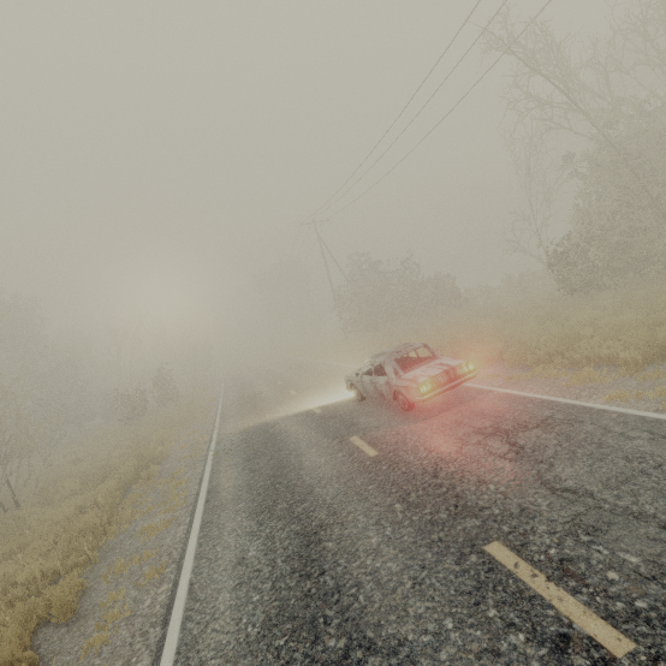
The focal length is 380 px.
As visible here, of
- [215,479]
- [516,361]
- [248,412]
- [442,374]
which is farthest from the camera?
[248,412]

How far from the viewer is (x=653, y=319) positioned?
1001 cm

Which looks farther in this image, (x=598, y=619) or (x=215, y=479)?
(x=215, y=479)

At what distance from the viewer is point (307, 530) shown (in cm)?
583

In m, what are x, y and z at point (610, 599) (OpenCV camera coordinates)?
(2.23, 2.14, 3.24)

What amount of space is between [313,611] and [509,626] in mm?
1985

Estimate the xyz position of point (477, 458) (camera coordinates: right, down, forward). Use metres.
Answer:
(2.28, 1.98, 6.20)

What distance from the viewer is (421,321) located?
29870 mm

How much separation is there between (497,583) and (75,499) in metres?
13.8

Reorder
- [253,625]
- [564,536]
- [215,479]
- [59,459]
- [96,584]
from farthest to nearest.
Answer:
[59,459] → [215,479] → [96,584] → [253,625] → [564,536]

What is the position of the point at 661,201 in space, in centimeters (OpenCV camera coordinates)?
(1213, -486, 1430)

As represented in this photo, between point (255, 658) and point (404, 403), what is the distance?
6339 millimetres

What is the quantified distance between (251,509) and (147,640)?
2502 mm

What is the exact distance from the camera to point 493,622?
338cm

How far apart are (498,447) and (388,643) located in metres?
3.67

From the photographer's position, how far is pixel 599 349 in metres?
9.22

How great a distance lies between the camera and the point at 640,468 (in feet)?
15.6

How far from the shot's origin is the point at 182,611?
201 inches

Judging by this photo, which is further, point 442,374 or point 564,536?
point 442,374

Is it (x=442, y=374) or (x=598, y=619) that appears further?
(x=442, y=374)
